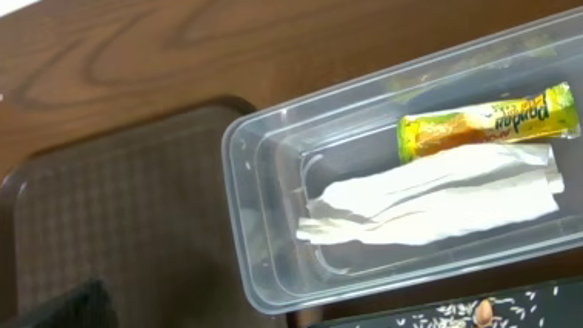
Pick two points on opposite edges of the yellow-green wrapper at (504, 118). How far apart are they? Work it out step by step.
Real size: about 12.8 cm
Edges: (399, 135), (574, 108)
Apparent size = sqrt((574 - 399)^2 + (135 - 108)^2) = 177 px
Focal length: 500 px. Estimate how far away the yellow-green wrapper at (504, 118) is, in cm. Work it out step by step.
Distance = focal length * real size / apparent size = 500 * 12.8 / 177 = 36.2 cm
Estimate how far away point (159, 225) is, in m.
0.46
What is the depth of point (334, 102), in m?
0.37
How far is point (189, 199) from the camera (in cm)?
45.7
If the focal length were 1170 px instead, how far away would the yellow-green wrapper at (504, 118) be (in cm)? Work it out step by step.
Distance = focal length * real size / apparent size = 1170 * 12.8 / 177 = 84.6 cm
